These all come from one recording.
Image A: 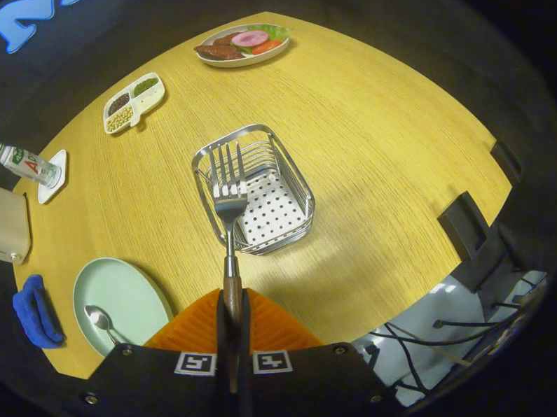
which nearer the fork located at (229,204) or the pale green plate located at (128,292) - The fork.
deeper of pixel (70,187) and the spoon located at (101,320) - Pixel (70,187).
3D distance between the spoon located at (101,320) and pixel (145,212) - 22 cm.
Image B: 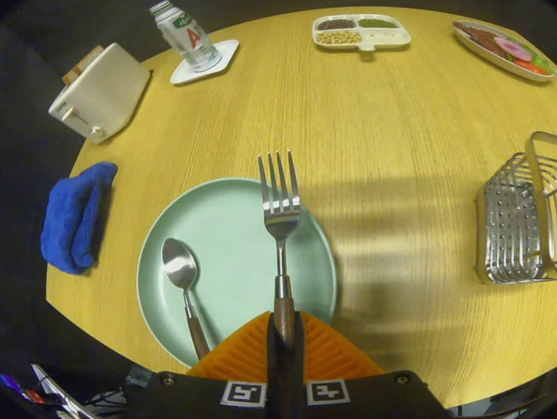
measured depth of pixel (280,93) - 30 cm.
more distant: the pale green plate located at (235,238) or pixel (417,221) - The pale green plate located at (235,238).
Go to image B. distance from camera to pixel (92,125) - 33 cm.
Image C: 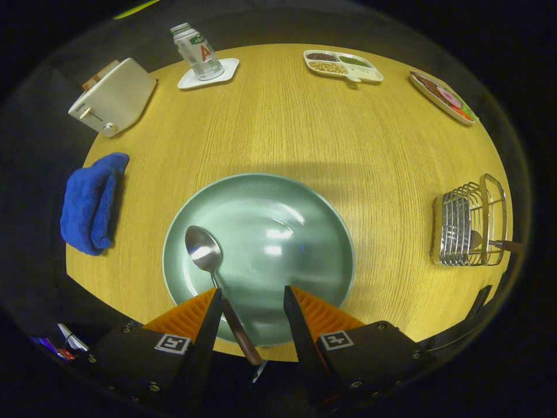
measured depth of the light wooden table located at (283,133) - 24 cm.
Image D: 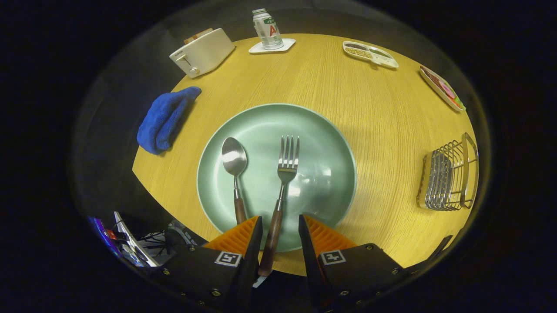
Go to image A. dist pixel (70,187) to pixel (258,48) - 54 cm.
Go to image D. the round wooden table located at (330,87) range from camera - 22 cm.
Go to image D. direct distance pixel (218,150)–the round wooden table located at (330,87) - 23 cm.
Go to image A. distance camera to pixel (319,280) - 23 cm.
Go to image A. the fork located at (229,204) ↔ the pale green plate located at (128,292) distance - 23 cm.
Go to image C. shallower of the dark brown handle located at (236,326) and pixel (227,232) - The dark brown handle located at (236,326).
